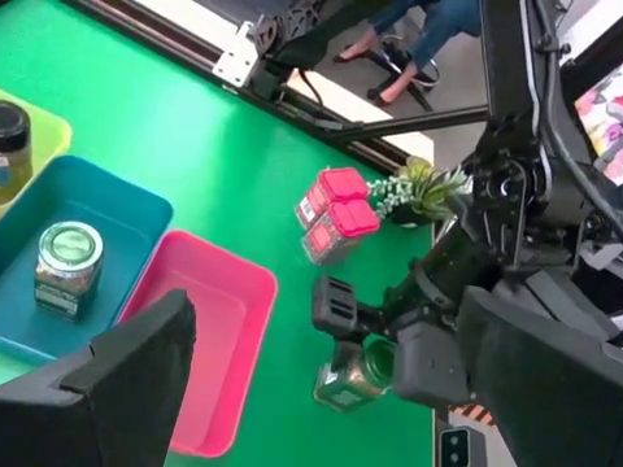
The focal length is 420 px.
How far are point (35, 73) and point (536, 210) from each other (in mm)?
580

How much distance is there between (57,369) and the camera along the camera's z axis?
6.2 centimetres

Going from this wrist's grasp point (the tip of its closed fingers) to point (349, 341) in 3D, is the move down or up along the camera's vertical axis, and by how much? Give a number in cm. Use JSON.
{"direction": "down", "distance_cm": 7.8}

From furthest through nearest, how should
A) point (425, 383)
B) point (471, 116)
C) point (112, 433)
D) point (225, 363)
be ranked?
point (471, 116) → point (225, 363) → point (425, 383) → point (112, 433)

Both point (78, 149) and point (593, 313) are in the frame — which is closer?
point (593, 313)

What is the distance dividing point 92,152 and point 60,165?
0.322 feet

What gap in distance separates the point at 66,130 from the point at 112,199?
8.2 cm

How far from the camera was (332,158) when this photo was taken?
2.318 ft

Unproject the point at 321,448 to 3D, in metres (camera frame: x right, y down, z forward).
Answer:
(0.010, 0.225, 0.438)

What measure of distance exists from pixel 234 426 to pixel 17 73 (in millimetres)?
495

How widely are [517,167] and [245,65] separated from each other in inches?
20.78

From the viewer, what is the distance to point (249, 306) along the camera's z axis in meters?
0.470

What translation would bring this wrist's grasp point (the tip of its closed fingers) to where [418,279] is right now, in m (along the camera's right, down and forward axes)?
(0.081, 0.016, 0.231)

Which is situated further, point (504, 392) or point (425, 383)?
point (425, 383)

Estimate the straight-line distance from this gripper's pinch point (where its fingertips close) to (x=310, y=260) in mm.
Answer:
456

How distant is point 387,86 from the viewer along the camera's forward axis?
2.662 m

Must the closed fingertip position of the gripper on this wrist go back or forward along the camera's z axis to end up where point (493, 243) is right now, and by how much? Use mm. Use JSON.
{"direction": "forward", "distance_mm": 175}

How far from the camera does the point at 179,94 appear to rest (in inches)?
24.31

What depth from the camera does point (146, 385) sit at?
0.074 m

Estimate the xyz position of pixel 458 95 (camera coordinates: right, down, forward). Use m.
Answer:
(1.084, -1.023, 3.180)

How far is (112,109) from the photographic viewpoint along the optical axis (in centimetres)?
54.1

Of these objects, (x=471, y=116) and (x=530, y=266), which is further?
(x=471, y=116)

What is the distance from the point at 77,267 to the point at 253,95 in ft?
1.487

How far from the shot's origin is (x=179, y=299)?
95 mm

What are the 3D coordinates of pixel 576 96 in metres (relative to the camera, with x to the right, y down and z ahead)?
(0.362, -0.187, 0.594)

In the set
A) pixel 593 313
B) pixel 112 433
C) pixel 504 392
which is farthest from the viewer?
pixel 593 313

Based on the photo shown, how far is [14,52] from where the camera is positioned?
51.3cm
